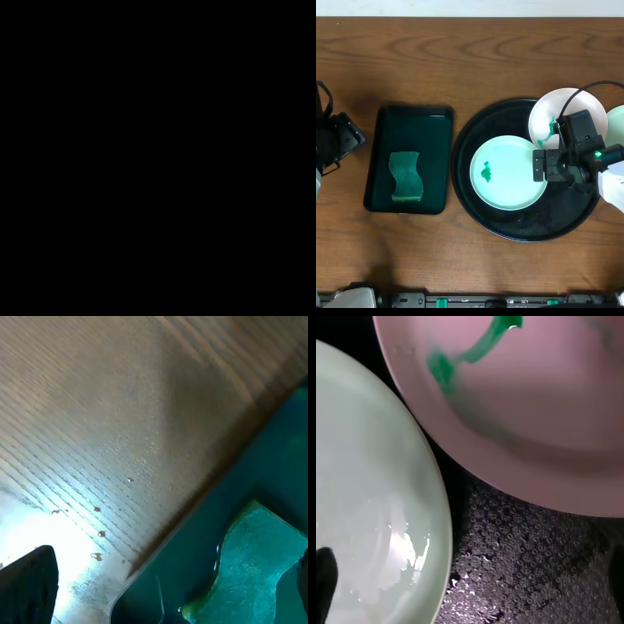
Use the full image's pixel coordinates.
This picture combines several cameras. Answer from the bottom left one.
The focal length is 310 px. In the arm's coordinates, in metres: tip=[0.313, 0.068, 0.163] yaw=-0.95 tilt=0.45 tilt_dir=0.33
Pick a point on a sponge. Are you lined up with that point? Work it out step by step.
Sponge: at (256, 559)
Where the gripper would land: (149, 489)
Error right in the picture ≈ 0.088 m
Error up in the picture ≈ -0.056 m
Picture right, in the arm's axes = (cos(yaw), sin(yaw)) = (cos(-0.95), sin(-0.95)) = (0.582, -0.813)
Picture up, in the arm's axes = (-sin(yaw), cos(yaw)) = (0.813, 0.582)
Move = error right × picture right + error up × picture up = 0.088 × (0.582, -0.813) + (-0.056) × (0.813, 0.582) = (0.006, -0.104) m
Goal = tip + move = (0.313, 0.068) + (0.006, -0.104) = (0.319, -0.036) m
Length of the move = √(0.006² + (-0.104)²) = 0.104 m
Lined up (within 0.02 m)? 0.104 ≥ 0.02, so no
